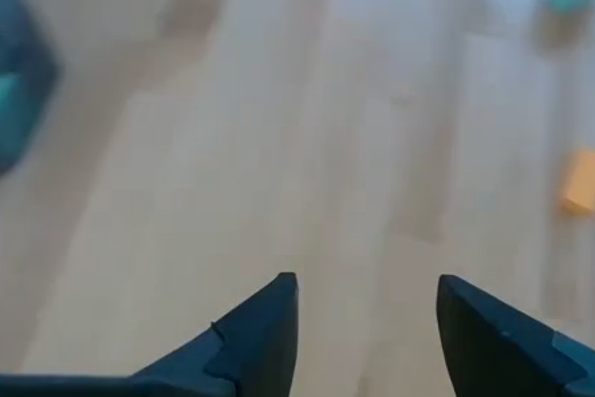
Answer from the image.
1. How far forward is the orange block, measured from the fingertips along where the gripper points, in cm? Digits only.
28.3
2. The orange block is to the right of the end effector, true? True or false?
True
